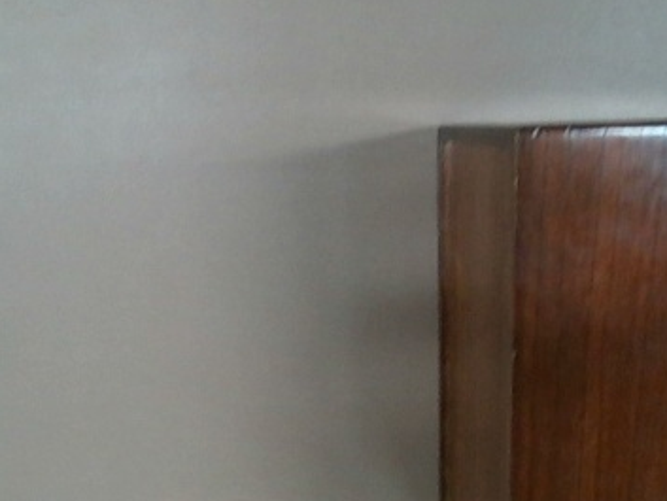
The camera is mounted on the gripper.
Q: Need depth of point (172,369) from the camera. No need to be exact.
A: 59 cm
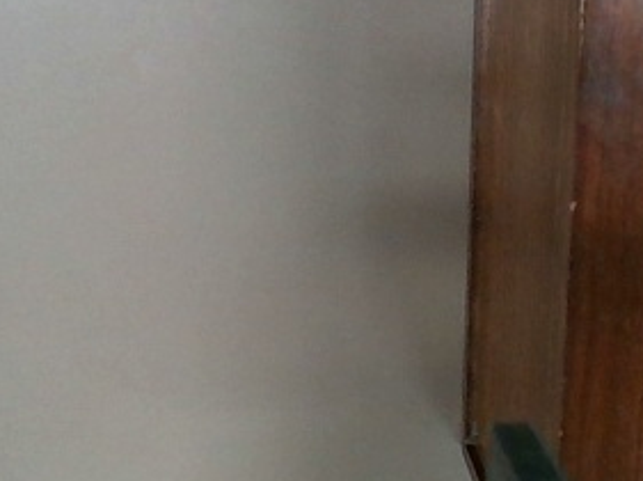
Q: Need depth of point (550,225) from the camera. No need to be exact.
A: 42 cm
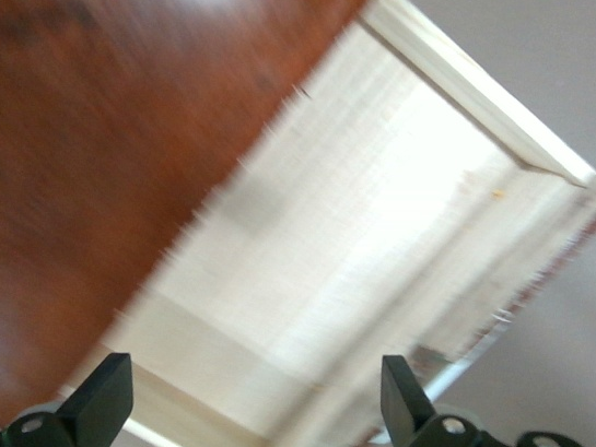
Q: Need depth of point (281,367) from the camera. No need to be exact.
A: 35 cm
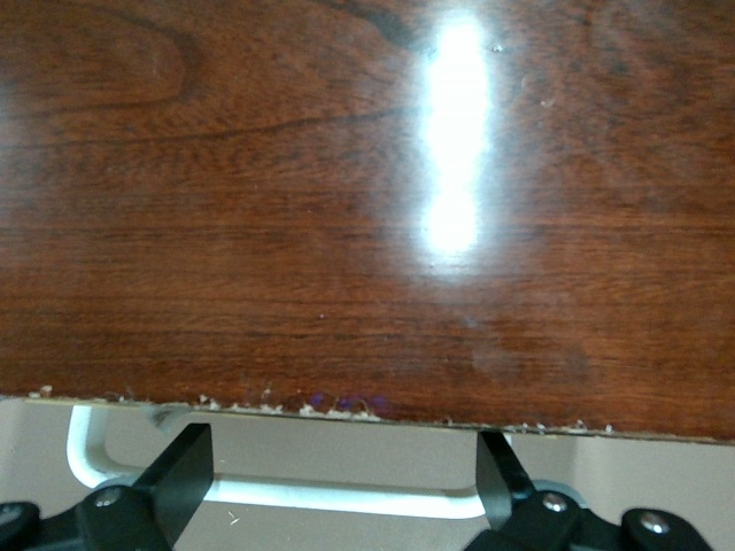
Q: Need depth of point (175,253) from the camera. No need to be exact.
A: 13 cm
